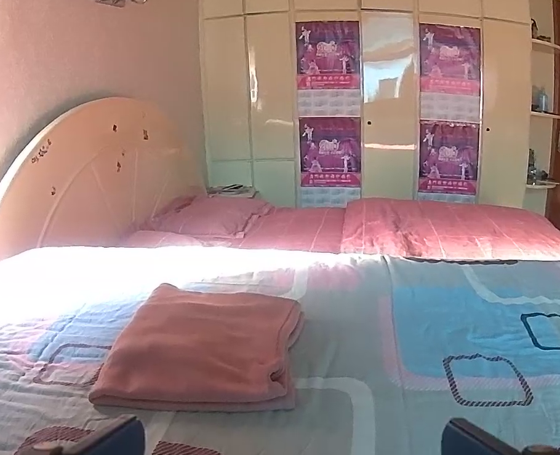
- Need depth of the point at (348, 66) from the camera. (Unit: m)
- 2.66 m
- distance the point at (206, 106) and the point at (159, 75)
(Unit: m)
- 0.61 m
- Which is nearer to us in this shot, the point at (159, 75) or the point at (557, 179)?
- The point at (159, 75)
